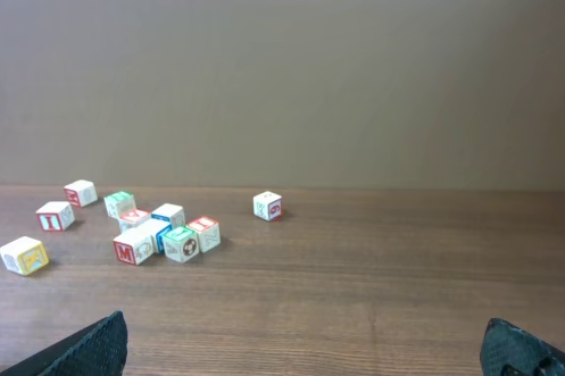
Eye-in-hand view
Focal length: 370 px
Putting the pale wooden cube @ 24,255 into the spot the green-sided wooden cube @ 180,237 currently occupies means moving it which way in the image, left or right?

right

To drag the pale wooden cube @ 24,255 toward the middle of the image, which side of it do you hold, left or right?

right

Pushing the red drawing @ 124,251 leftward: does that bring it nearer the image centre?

no

